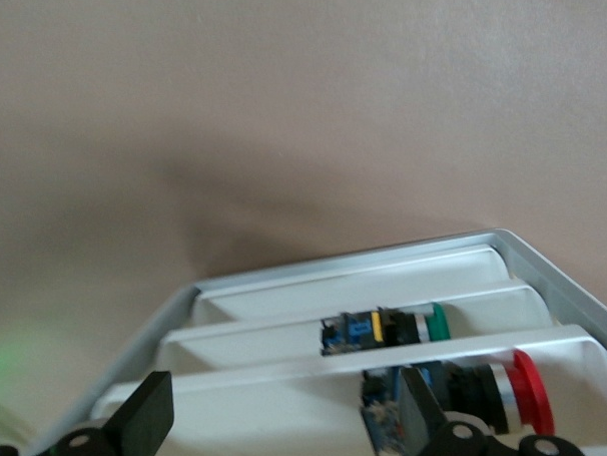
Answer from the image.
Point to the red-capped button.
488,392
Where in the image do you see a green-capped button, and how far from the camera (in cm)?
389,330, 22.5cm
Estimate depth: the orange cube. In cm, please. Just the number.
Not in this picture.
